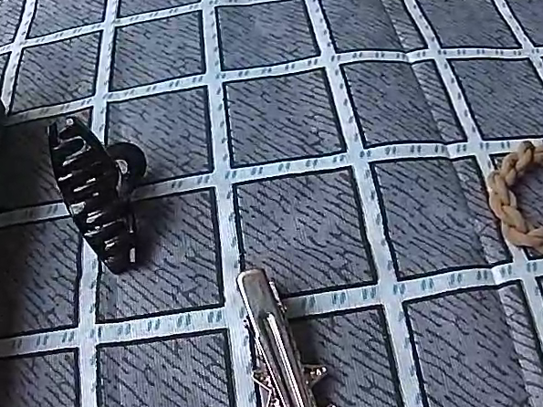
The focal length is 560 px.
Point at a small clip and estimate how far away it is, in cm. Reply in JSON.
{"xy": [95, 177], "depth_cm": 14.1}
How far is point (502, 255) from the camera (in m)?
0.144
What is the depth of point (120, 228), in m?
0.147
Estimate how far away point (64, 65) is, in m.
0.194
